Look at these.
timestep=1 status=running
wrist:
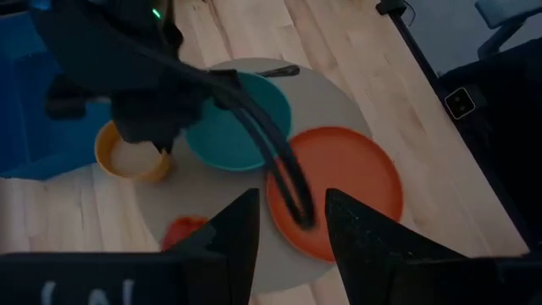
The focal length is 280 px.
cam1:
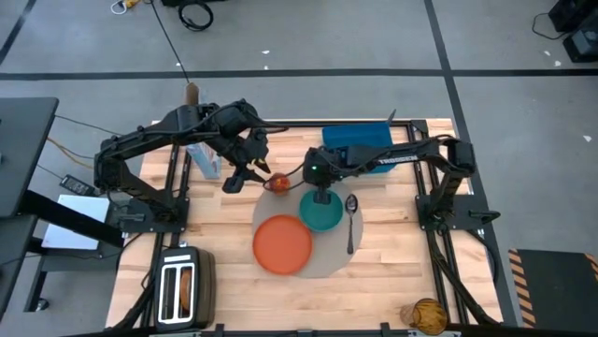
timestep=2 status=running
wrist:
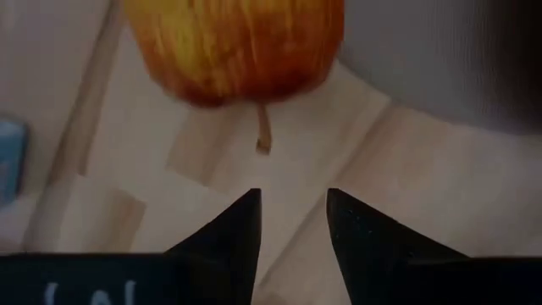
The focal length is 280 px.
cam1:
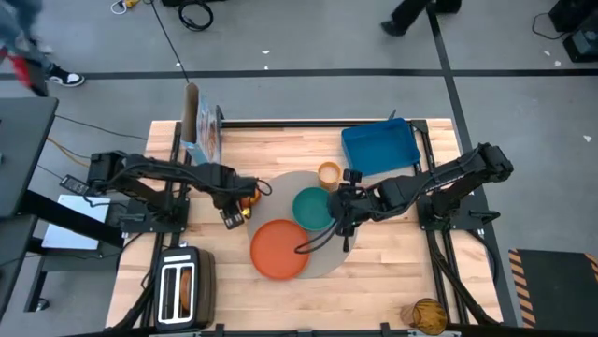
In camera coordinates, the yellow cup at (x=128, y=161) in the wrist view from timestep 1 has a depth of 36cm.
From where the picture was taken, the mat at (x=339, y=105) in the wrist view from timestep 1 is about 47cm away.
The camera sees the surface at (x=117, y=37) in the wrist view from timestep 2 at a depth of 13cm.
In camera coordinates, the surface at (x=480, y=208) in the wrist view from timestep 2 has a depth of 18cm.
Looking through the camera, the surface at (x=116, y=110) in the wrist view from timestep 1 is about 21cm away.
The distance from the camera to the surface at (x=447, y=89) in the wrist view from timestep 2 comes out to 14cm.
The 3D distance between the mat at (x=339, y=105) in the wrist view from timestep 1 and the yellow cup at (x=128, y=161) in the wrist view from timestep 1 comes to 34cm.
